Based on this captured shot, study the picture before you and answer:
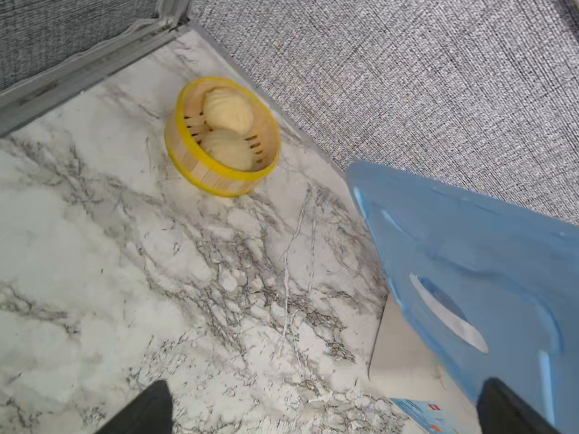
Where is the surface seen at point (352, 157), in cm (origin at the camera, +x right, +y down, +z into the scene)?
(14.8, -12.4, 70.0)

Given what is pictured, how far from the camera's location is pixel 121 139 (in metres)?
0.454

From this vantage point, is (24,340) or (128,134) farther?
(128,134)

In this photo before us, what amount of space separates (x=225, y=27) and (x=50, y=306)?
526mm

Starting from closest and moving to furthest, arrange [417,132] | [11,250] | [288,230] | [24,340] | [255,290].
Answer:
[24,340], [11,250], [255,290], [288,230], [417,132]

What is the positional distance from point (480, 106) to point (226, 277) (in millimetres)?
512

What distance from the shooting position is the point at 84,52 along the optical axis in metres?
0.516

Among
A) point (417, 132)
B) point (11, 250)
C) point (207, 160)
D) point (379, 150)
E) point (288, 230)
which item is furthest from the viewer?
point (379, 150)

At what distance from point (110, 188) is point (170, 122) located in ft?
0.391

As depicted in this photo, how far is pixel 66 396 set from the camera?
328mm

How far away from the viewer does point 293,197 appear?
0.578 m

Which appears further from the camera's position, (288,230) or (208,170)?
(288,230)

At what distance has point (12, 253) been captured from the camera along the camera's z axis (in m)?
0.349

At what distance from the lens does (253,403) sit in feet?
1.356

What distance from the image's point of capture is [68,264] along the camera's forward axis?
1.212 ft

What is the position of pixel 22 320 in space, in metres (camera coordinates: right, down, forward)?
(-0.254, 0.093, 0.333)

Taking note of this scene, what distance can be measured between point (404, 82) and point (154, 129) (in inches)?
16.91

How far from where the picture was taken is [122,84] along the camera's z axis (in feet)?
1.586

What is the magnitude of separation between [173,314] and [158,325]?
0.067 feet

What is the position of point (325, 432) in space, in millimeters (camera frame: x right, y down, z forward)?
(55, 293, 450)

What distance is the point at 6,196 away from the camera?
0.364m

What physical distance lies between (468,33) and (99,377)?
2.138ft
